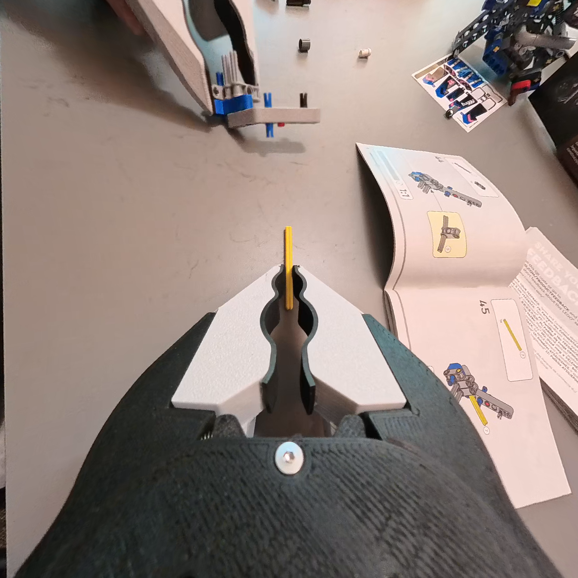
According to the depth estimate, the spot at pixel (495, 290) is 177 millimeters from the camera.
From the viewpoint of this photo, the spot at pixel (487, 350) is 163 millimeters away.
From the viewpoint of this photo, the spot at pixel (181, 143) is 166 millimeters away.
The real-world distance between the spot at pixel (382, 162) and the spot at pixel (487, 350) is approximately 153 millimeters.
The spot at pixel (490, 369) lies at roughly 161 millimeters from the camera.
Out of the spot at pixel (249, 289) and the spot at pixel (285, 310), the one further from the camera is the spot at pixel (285, 310).
